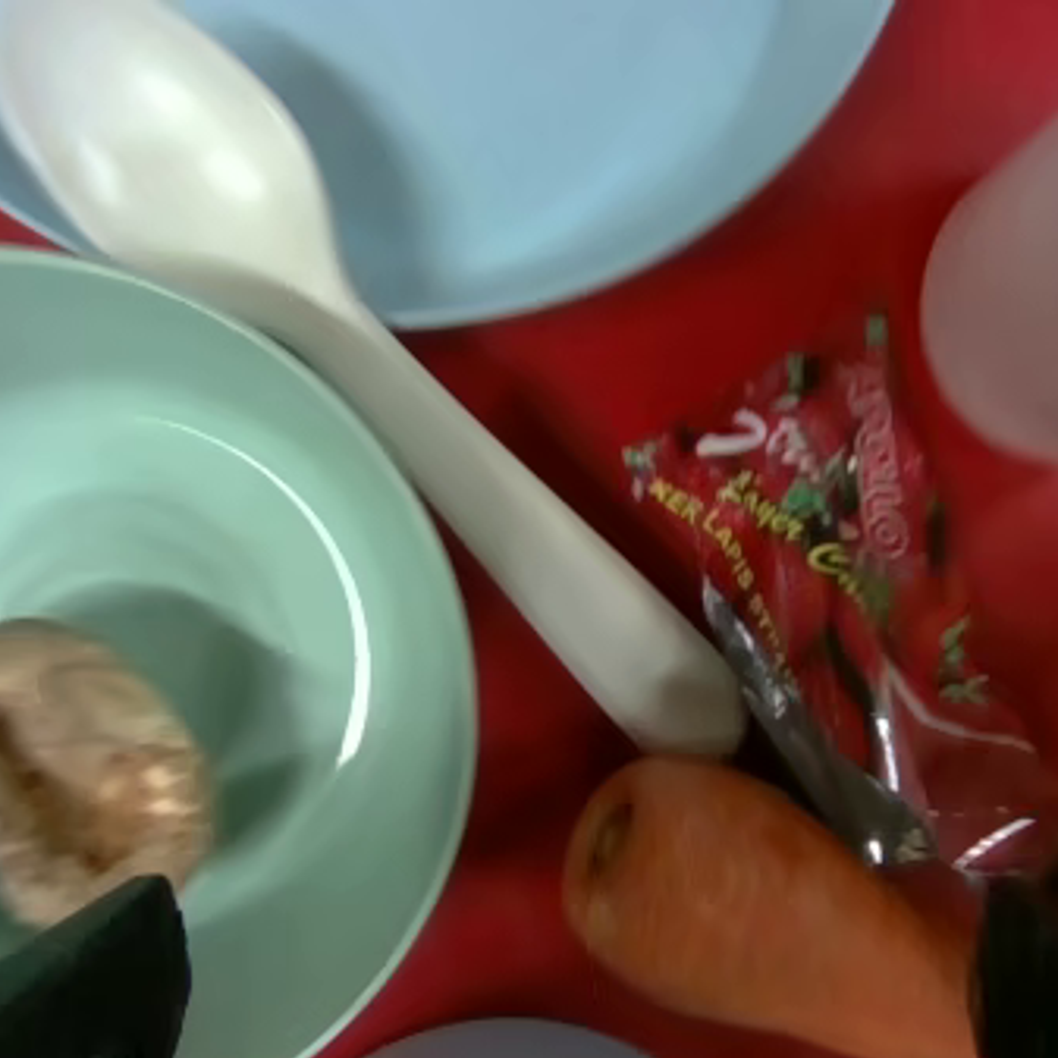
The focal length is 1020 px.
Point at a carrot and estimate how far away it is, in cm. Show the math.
Location: (729, 912)
Opposite edges: (760, 1026), (814, 823)
Size in the image = √((814 - 760)² + (1026 - 823)²) = 210 px
Physical size ≈ 3.5 cm
Depth = focal length · physical size / size in the image = 1020 · 3.5 / 210 = 17.0 cm
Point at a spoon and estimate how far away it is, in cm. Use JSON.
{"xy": [158, 139], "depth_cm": 13.9}
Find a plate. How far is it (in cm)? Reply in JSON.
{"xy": [541, 130], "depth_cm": 17.7}
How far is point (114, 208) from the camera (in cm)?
14.1
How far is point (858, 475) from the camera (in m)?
0.173
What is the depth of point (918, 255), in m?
0.192
